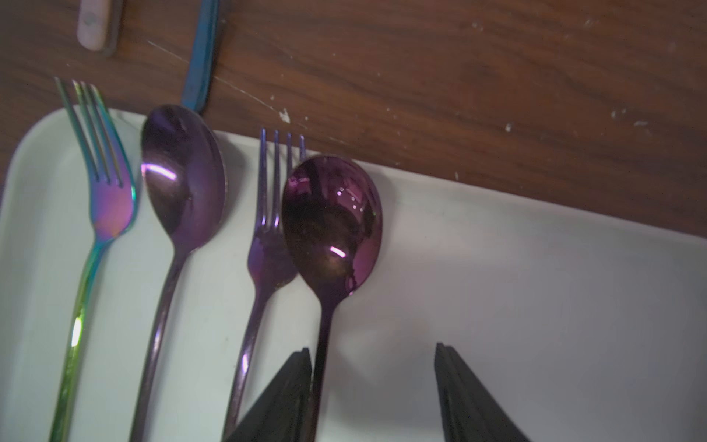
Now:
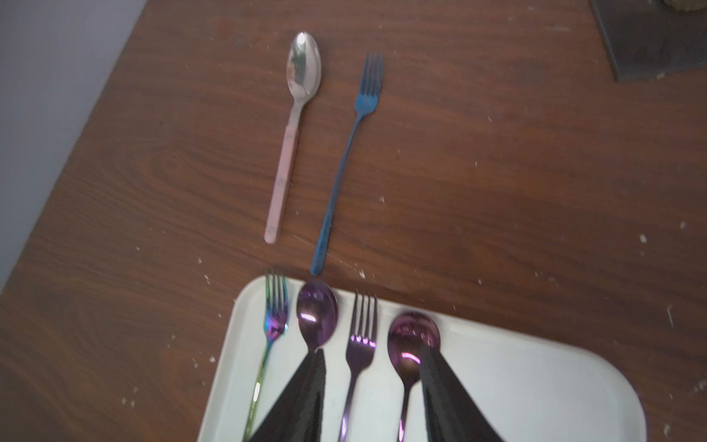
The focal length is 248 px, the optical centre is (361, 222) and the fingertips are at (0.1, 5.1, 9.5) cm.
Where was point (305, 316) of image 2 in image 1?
[152, 168]
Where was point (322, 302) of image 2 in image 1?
[184, 143]
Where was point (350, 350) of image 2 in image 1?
[255, 253]
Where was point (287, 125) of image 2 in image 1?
out of view
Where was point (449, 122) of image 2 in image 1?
out of view
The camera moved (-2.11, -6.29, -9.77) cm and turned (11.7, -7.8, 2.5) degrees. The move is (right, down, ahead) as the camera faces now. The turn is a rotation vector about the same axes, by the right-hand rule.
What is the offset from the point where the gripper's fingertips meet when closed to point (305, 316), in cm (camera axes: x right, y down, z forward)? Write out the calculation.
Same point in image 1: (152, 168)
Lens distortion: small
Corrected for the turn = (152, 168) rotated by (-11.7, 7.8, -2.5) degrees = (206, 230)
Disparity in x = 206 - 305 = -99 px
Pixels from centre = 206 - 361 = -155 px
Depth = (focal length * move right - pixels from centre * move ahead) / disparity = (248 * (-2.11) - (-155) * (-9.77)) / (-99) = (-523.28 - 1514.35) / (-99) = -2037.63 / (-99) = 20.6 cm
Right of the camera ~ -4.7 cm
Down from the camera ~ 7.3 cm
From the fingertips = (right, down, depth) - fingertips = (-4.7, 7.3, 20.6) - (0.1, 5.1, 9.5) = (-4.8, 2.2, 11.1) cm
If I closed now, would that point be between the fingertips? no
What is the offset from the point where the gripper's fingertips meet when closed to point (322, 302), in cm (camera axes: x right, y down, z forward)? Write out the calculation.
Same point in image 1: (184, 143)
Lens distortion: small, but non-square pixels can throw off triangulation
Depth ~ 20.5 cm
Right of the camera ~ -3.2 cm
Down from the camera ~ 6.2 cm
From the fingertips = (right, down, depth) - fingertips = (-3.2, 6.2, 20.5) - (0.1, 5.1, 9.5) = (-3.3, 1.1, 11.0) cm
If I closed now, would that point be between the fingertips? no
